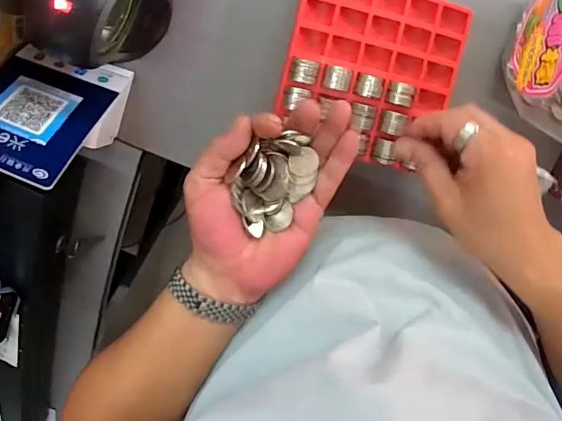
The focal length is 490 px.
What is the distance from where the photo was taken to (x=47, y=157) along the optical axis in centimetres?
34.3

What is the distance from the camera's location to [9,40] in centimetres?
40.3

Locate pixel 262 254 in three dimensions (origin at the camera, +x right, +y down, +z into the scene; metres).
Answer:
(-0.013, 0.031, 0.345)

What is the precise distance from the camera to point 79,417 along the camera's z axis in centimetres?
35.6

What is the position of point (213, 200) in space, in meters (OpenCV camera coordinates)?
(-0.047, -0.007, 0.335)

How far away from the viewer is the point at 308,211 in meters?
0.35

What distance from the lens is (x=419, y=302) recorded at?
0.33 metres

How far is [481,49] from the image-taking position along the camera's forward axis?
17.39 inches

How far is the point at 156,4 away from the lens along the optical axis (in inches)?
15.84

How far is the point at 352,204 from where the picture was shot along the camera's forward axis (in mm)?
504

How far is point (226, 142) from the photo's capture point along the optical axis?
33.2 centimetres
